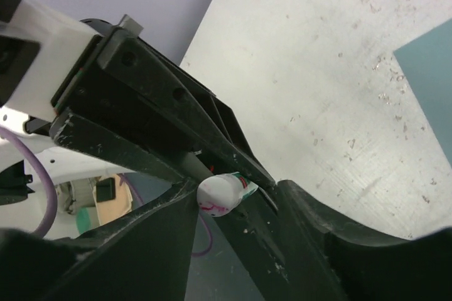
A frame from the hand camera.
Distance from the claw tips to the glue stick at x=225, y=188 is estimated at 13 millimetres.
